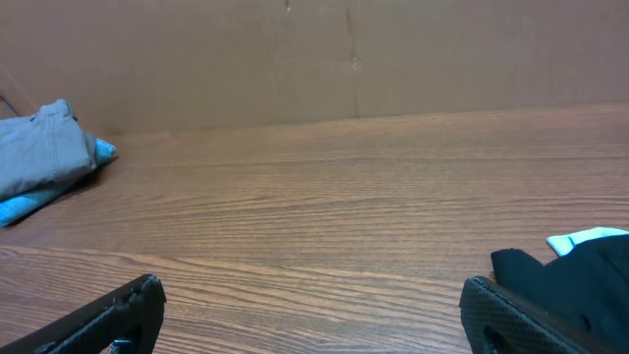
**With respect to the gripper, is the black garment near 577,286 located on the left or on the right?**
Right.

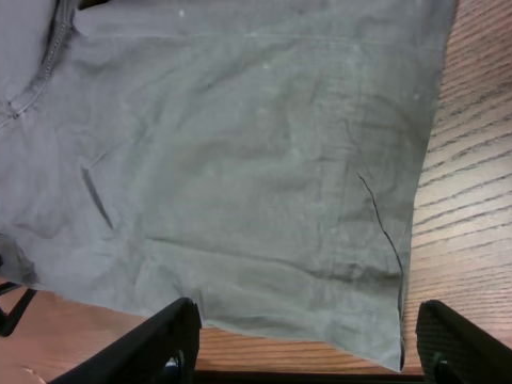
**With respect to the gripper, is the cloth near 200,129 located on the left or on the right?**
Left.

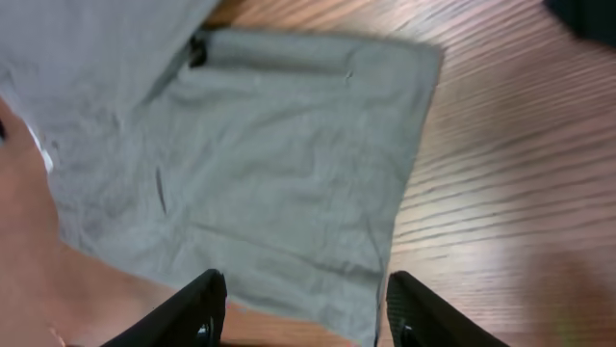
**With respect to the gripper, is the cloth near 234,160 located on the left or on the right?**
Left.

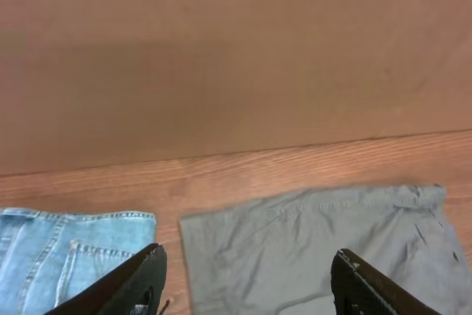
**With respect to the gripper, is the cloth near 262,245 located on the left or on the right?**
Right.

